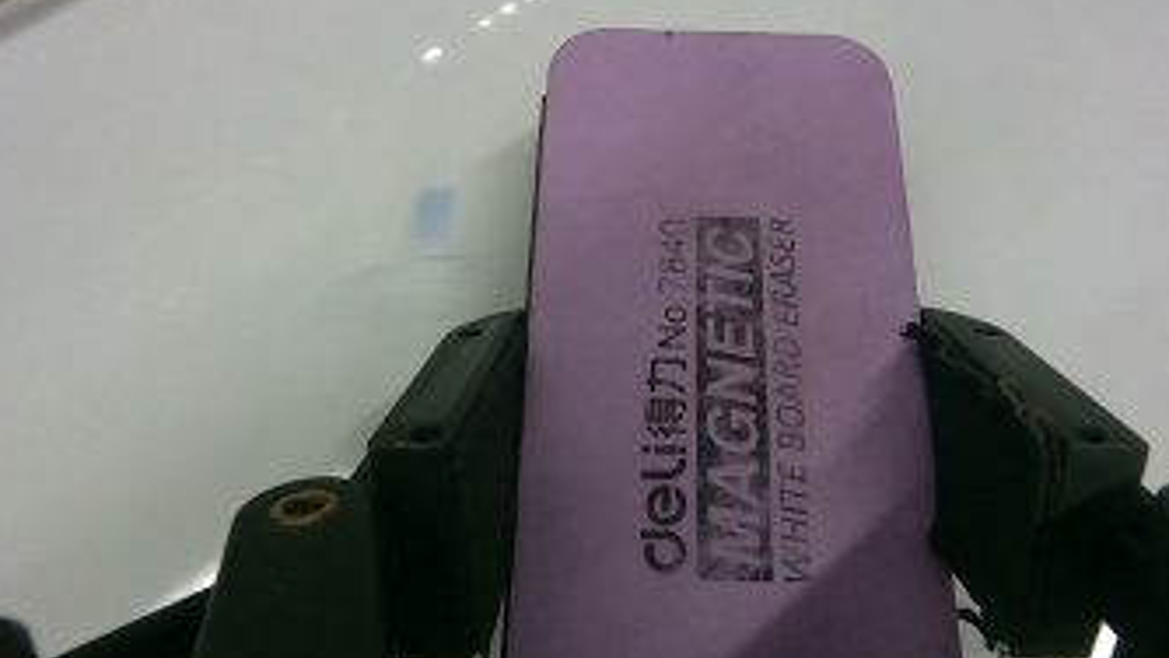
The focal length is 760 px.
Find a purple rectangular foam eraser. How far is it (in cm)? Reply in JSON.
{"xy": [733, 621], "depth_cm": 7.7}
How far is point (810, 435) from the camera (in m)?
0.083
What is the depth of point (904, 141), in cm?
14.1
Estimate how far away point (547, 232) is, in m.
0.091
